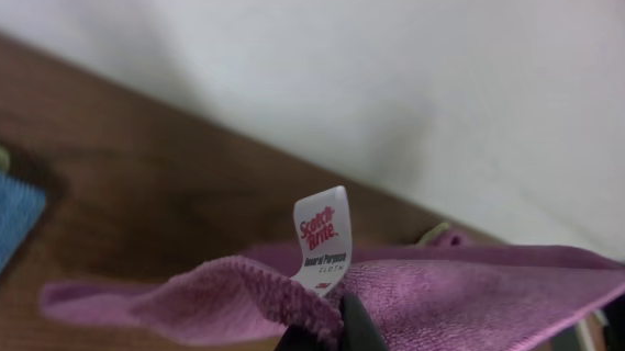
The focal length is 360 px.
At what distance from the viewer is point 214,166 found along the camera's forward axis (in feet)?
1.27

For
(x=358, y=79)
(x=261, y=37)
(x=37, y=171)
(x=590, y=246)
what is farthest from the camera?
(x=590, y=246)

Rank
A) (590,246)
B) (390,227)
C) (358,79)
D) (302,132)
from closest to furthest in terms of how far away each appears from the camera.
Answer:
1. (358,79)
2. (302,132)
3. (390,227)
4. (590,246)

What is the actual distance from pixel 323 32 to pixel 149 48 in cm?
16.9

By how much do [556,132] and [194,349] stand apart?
20.85 inches

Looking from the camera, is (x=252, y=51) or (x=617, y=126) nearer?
(x=252, y=51)

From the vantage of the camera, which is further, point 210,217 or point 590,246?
point 590,246

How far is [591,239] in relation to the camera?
2.941 ft

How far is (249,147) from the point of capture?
1.397 ft

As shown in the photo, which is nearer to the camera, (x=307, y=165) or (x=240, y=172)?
(x=240, y=172)

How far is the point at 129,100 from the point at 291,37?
168mm

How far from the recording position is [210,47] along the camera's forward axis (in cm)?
35.8

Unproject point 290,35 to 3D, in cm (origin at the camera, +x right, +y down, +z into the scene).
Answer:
(-2.1, -13.6, 35.1)

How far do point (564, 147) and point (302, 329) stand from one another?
1.981ft

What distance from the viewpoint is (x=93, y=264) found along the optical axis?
281 mm

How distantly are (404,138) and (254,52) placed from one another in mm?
238

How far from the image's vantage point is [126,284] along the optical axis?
0.29 m

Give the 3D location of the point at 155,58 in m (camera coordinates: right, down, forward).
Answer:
(-0.155, -0.116, 0.362)

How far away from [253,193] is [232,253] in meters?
0.07

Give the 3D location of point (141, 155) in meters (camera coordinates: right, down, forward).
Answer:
(-0.159, -0.019, 0.338)

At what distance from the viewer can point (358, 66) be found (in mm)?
385

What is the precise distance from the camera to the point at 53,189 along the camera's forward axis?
28.2 centimetres

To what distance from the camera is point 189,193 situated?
1.166 ft
